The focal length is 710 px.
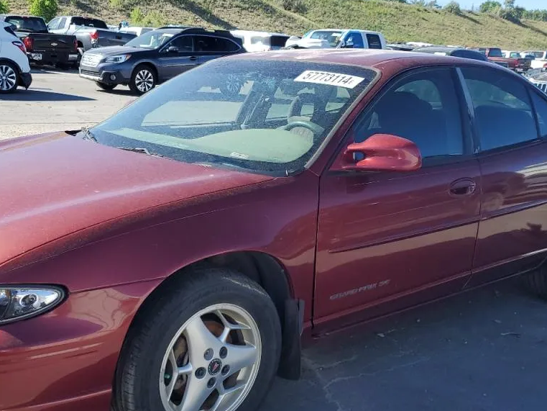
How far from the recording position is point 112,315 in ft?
7.94

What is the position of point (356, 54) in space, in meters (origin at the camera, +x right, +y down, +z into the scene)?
(0.45, -0.83, 4.03)

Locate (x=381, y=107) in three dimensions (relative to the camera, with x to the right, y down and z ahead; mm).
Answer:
(527, -479, 3573)

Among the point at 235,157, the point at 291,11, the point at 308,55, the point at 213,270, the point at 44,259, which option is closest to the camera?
the point at 44,259

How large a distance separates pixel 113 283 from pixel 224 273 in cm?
52

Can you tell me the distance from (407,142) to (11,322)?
1.86 meters

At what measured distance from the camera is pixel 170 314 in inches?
101

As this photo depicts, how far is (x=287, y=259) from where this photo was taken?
3022 mm

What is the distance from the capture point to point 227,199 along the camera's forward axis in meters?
2.85

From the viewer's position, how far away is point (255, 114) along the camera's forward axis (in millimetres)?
3698

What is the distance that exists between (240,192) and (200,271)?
387 mm

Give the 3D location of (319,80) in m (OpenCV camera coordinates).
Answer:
(0.23, -0.63, 3.68)

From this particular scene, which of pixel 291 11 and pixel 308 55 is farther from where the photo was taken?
pixel 291 11

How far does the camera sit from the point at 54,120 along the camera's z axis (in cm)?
1189

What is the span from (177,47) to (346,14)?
63.7 meters

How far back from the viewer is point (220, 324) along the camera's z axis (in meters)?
2.86

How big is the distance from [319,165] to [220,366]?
1.00 m

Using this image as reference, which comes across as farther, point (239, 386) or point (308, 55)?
point (308, 55)

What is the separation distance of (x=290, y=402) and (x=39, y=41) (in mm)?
22276

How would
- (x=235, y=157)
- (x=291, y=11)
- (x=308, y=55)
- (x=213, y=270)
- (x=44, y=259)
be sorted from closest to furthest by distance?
(x=44, y=259), (x=213, y=270), (x=235, y=157), (x=308, y=55), (x=291, y=11)

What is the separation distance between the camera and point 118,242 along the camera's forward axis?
8.14 ft

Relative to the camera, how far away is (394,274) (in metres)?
3.56
